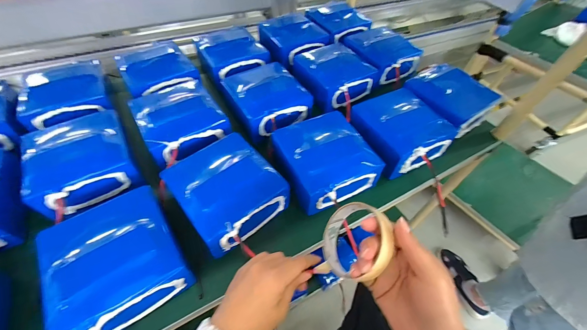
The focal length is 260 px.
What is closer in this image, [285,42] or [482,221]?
[285,42]

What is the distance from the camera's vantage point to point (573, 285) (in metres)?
0.37

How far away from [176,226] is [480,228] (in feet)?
3.70

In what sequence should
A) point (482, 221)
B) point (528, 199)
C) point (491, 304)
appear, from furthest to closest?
point (528, 199)
point (482, 221)
point (491, 304)

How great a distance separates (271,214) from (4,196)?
1.269ft

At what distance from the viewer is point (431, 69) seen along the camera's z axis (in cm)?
58.5

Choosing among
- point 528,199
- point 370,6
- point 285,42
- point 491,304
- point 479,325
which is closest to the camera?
point 285,42

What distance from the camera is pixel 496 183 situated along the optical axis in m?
1.21

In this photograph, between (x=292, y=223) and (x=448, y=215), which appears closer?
(x=292, y=223)

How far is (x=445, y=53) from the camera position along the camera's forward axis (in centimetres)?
207.7

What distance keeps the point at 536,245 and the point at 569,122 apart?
3.988ft

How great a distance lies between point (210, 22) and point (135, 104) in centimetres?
122.8

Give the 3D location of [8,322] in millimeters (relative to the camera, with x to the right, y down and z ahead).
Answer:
(-367, 202, 331)

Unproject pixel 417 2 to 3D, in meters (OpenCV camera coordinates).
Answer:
(0.762, -0.997, 1.576)

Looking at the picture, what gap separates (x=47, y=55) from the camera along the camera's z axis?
113.8 centimetres

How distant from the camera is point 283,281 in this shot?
0.908 feet

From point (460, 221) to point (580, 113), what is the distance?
0.71 metres

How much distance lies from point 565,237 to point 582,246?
0.02 m

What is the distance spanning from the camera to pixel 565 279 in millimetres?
381

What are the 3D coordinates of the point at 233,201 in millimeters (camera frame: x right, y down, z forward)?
(-88, 53, 378)

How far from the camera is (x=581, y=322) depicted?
0.38 meters

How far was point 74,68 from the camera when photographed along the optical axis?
521mm

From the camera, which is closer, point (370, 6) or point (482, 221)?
point (482, 221)
